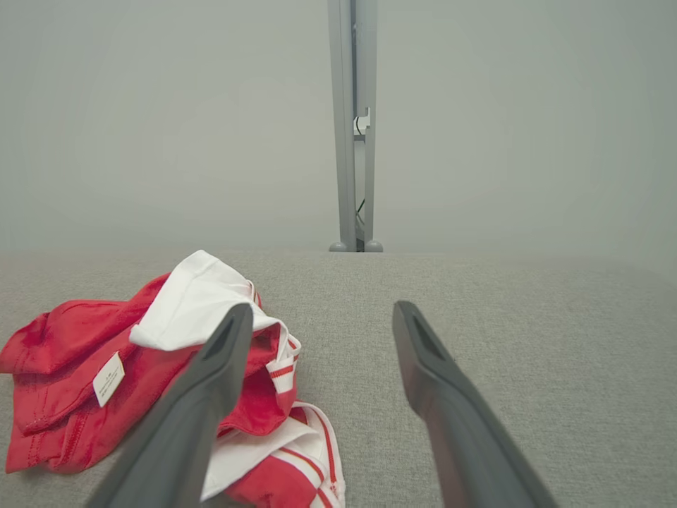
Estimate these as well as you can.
Point x=630, y=185 is more remote from the camera than the garment at x=79, y=380 by 42 centimeters.
Point x=347, y=73 is more remote from the camera than point x=364, y=416 by 39 centimeters.
Point x=496, y=123 is more remote from the camera than point x=599, y=398 by 39 centimeters.
Point x=214, y=201 is at a depth of 74 centimeters.
From the lens, point x=350, y=395 is about 24 centimeters away.
